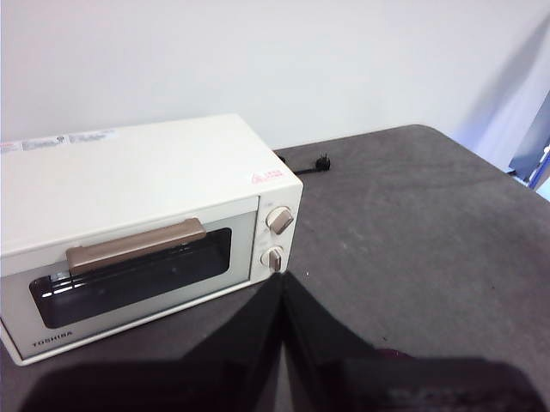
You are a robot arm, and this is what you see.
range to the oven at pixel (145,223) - 0.411 m
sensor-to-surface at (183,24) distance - 0.677 m
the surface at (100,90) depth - 0.682 m
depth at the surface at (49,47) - 0.604 m
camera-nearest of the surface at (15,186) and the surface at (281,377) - the surface at (15,186)
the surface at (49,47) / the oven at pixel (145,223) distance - 0.392 m
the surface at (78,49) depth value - 0.625 m
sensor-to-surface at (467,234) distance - 0.785 m
